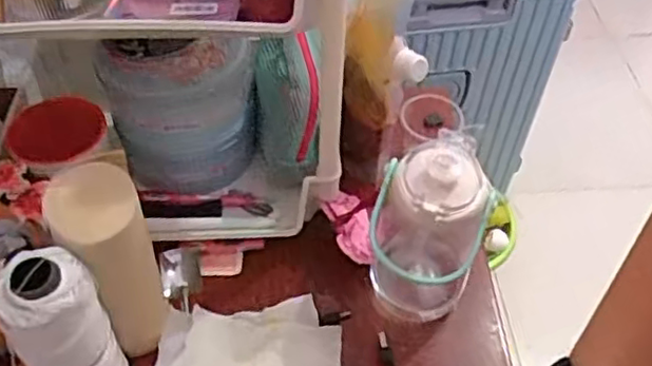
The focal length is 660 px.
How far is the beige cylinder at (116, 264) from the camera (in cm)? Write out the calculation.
Opposite edges: (70, 167), (154, 350)
True size ≈ 15.0 cm
Size in pixels = √((154 − 70)² + (350 − 167)²) = 201 px
Depth = focal length × true size / size in pixels = 660 × 15.0 / 201 = 49.3 cm
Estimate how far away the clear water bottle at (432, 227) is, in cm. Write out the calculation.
Opposite edges: (454, 131), (401, 318)
True size ≈ 15.9 cm
Size in pixels = √((454 − 401)² + (318 − 131)²) = 194 px
Depth = focal length × true size / size in pixels = 660 × 15.9 / 194 = 54.1 cm
